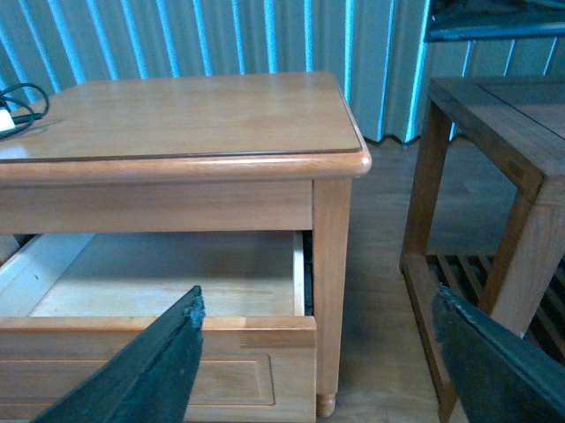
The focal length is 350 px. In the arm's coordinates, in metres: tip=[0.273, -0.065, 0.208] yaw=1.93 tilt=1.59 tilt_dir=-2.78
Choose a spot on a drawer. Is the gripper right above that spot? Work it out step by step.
Drawer: pixel (237, 370)
Spot straight below the gripper: (313, 398)
Error right in the picture ~ -0.061 m
Error up in the picture ~ 0.123 m
Picture right, in the arm's axes = (cos(yaw), sin(yaw)) = (cos(1.93), sin(1.93)) = (-0.352, 0.936)
Picture up, in the arm's axes = (-sin(yaw), cos(yaw)) = (-0.936, -0.352)
Move = error right * picture right + error up * picture up = -0.061 * (-0.352, 0.936) + 0.123 * (-0.936, -0.352) = (-0.094, -0.100) m
New position = tip + move = (0.273, -0.065) + (-0.094, -0.100) = (0.179, -0.165) m
Length of the move = sqrt((-0.094)**2 + (-0.100)**2) = 0.137 m
Lined up (within 0.02 m)? 0.137 >= 0.02, so no
